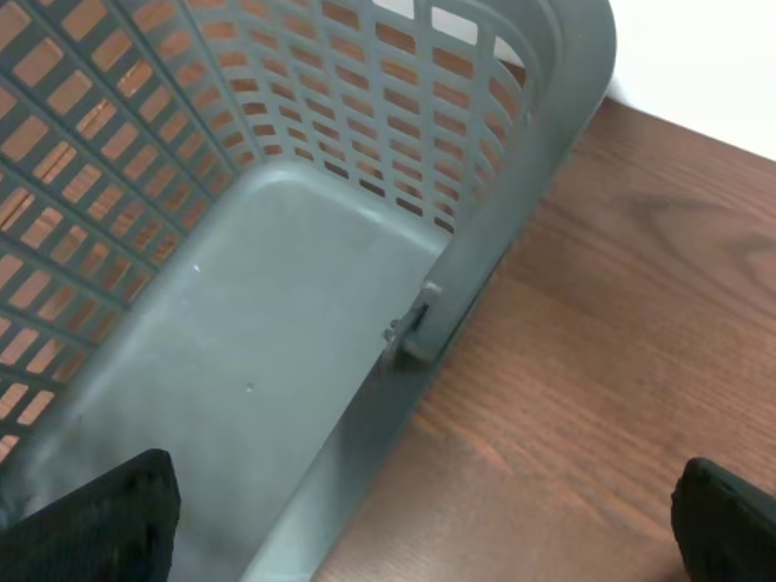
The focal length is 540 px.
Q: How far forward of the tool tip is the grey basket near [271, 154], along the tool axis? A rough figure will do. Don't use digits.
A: Three hundred eighty-eight millimetres.
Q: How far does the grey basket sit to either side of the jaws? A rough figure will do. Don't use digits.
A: Left by one hundred thirty-six millimetres.
